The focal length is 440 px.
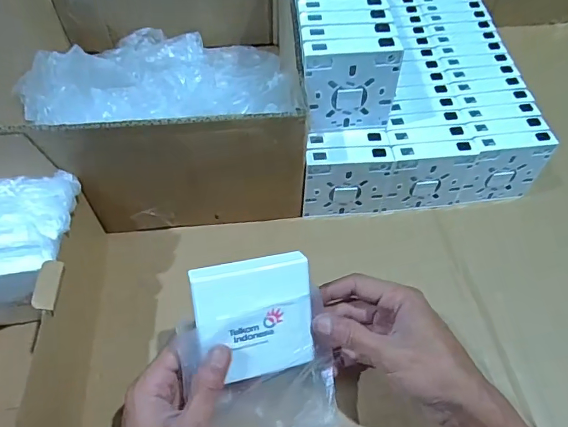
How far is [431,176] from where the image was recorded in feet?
1.47

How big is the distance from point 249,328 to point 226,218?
175 millimetres

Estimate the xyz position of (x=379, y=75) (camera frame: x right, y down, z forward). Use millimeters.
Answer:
(86, -123, 395)

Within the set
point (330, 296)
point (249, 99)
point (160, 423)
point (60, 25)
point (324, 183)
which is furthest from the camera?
point (60, 25)

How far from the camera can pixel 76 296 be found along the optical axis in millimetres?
413

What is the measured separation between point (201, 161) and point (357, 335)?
20.0 cm

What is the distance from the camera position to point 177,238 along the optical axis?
0.47 m

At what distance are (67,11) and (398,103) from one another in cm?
44.5

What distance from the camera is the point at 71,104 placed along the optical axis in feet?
1.33

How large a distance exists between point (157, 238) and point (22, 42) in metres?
0.28

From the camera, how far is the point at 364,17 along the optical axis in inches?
15.92

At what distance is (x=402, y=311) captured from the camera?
0.33 m

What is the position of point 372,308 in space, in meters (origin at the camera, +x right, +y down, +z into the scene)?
(0.073, 0.079, 0.358)

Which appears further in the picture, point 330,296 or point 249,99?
point 249,99

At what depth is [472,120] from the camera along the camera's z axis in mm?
454

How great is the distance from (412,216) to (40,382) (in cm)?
38.5

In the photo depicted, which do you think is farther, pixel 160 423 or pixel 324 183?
pixel 324 183

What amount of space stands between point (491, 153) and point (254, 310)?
11.44 inches

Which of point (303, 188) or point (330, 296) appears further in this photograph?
point (303, 188)

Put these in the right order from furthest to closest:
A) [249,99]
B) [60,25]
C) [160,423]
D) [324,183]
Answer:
[60,25], [249,99], [324,183], [160,423]

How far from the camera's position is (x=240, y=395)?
33.9 cm

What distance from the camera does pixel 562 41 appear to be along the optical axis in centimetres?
69.6

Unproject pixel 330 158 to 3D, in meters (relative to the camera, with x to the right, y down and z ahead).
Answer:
(0.045, -0.052, 0.423)
